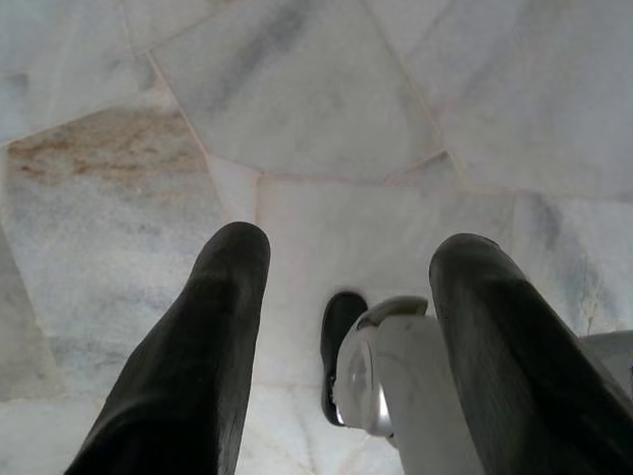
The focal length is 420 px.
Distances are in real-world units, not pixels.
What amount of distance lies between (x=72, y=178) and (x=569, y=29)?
0.789 m

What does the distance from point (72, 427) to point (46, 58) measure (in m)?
0.558

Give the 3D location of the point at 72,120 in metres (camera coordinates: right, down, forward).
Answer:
(-0.362, -0.174, 0.618)

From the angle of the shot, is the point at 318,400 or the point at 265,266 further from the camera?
the point at 318,400

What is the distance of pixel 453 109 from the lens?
0.629m

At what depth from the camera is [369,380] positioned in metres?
0.313

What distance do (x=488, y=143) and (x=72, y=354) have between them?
715mm

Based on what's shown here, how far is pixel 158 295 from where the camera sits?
63.3 cm

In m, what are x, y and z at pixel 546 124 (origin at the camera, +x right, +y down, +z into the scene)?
(0.357, -0.175, 0.635)

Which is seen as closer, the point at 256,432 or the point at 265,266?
the point at 265,266

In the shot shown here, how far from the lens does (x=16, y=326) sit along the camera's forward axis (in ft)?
2.076

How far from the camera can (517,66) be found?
0.629 m

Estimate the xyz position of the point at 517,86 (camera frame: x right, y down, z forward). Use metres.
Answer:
(0.309, -0.233, 0.631)

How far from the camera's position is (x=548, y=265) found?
64.8 centimetres

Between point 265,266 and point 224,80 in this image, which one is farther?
point 224,80

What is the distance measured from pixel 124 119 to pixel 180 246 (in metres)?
0.206

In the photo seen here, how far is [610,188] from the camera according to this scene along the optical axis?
0.643 metres

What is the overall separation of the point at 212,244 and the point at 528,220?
2.141 feet

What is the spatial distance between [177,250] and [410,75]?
1.444ft

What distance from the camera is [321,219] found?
0.630 m

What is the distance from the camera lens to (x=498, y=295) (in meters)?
0.073
